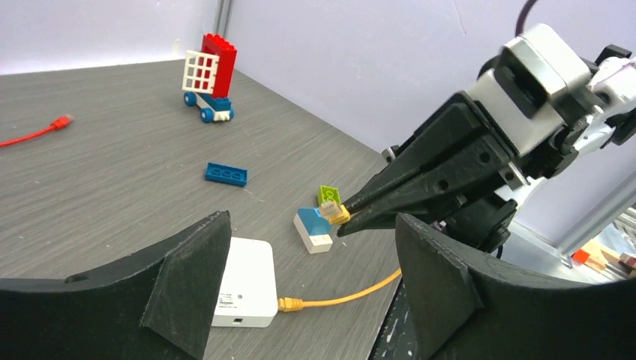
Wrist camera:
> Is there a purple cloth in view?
No
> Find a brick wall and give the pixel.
No brick wall in this image
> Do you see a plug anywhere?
Yes
